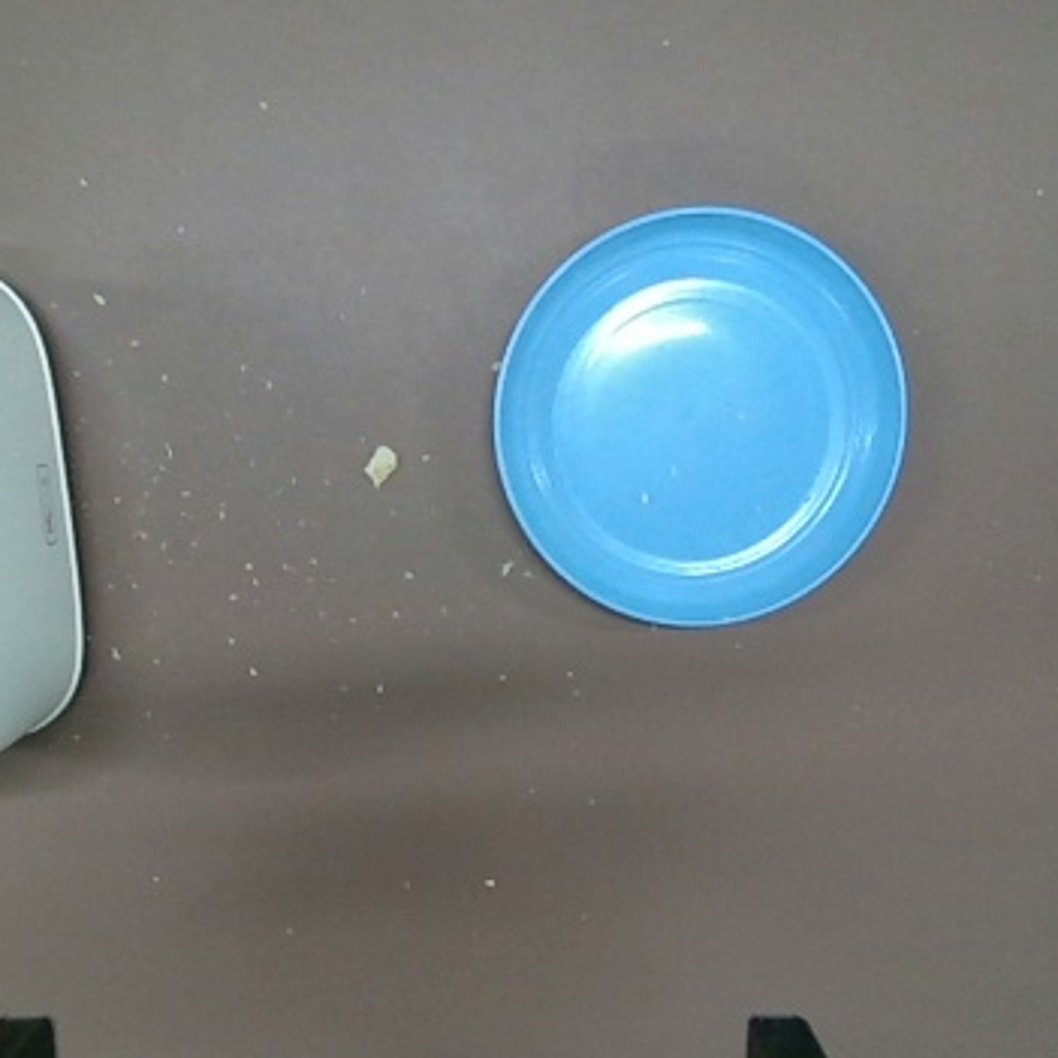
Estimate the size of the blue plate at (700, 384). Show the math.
Actual span: about 19.9 cm
Opposite edges: (700, 209), (700, 625)
Span in the image = 625 - 209 = 416 px
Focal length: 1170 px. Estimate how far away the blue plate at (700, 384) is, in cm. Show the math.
Depth = focal length * actual span / span in the image = 1170 * 19.9 / 416 = 56.0 cm
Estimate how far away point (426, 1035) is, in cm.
63.5
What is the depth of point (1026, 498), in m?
0.590
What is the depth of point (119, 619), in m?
0.592
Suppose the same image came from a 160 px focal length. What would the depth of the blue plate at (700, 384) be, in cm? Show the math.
Depth = focal length * actual span / span in the image = 160 * 19.9 / 416 = 7.7 cm
